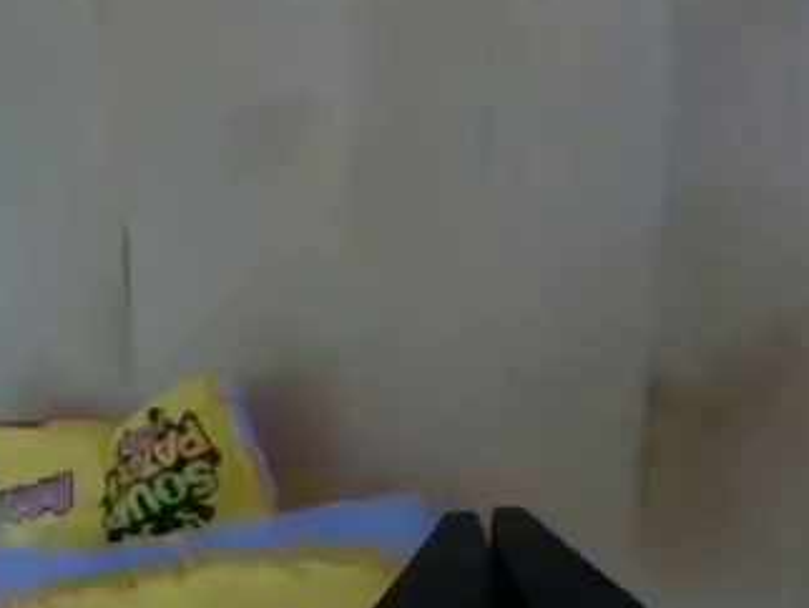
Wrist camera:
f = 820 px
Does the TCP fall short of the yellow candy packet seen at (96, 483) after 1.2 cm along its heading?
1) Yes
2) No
1
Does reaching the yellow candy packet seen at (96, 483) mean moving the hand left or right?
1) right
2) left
2
